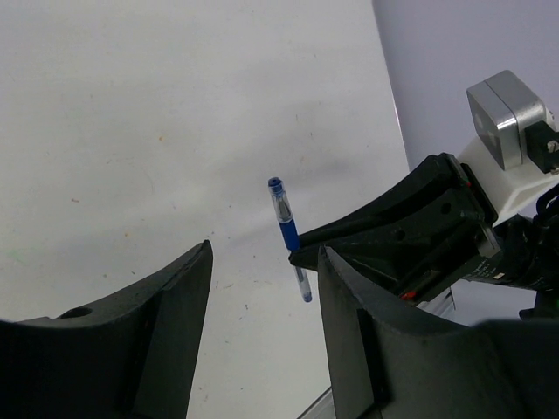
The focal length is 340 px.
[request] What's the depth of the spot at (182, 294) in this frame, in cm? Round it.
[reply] 10cm
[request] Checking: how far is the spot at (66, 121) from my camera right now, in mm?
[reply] 313mm
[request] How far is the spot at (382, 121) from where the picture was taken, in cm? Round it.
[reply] 66cm
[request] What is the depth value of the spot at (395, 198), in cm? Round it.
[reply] 23cm
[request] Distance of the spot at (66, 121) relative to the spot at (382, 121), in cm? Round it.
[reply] 54cm
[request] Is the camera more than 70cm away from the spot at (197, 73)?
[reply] no
